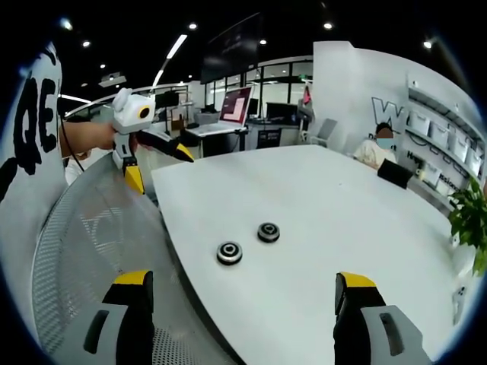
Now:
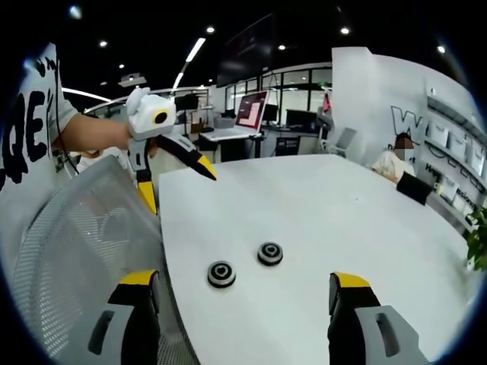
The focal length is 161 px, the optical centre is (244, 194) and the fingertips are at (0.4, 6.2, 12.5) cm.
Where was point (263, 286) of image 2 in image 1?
[267, 260]
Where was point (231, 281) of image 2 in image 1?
[238, 258]
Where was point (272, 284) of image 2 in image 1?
[274, 258]
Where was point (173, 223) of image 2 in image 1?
[174, 211]
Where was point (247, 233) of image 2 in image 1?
[245, 216]
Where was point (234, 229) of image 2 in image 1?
[232, 213]
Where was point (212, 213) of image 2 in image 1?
[209, 201]
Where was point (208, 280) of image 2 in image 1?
[217, 258]
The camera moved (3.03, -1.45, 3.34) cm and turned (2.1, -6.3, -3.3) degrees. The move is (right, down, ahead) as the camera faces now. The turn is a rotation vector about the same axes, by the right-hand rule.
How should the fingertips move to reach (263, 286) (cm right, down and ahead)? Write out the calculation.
In image 1: (267, 260)
Lens distortion: too large to triangulate
Estimated depth ~ 21.4 cm
Right of the camera ~ 2.8 cm
Down from the camera ~ 13.9 cm
Offset = (right, down, depth) - fingertips = (2.8, 13.9, 21.4) - (0.4, 6.2, 12.5) = (2.4, 7.7, 8.9) cm
Would the fingertips close on that exact spot? no
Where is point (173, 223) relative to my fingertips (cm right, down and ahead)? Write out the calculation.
In image 1: (174, 211)
Lens distortion: small
With the camera's turn undone = (174, 211) rotated by (-2.1, 6.3, 3.3) degrees = (193, 213)
Parallax in x = 193 - 173 = 20 px
Pixels from centre = 193 - 244 = -51 px
Depth = (focal length * move right - pixels from centre * move ahead) / parallax = (161 * 3.03 - (-51) * 3.34) / 20 = (487.83 - (-170.34)) / 20 = 658.17 / 20 = 32.9 cm
Right of the camera ~ -15.7 cm
Down from the camera ~ 6.4 cm
Offset = (right, down, depth) - fingertips = (-15.7, 6.4, 32.9) - (0.4, 6.2, 12.5) = (-16.1, 0.2, 20.4) cm
Would the fingertips close on that exact spot? no
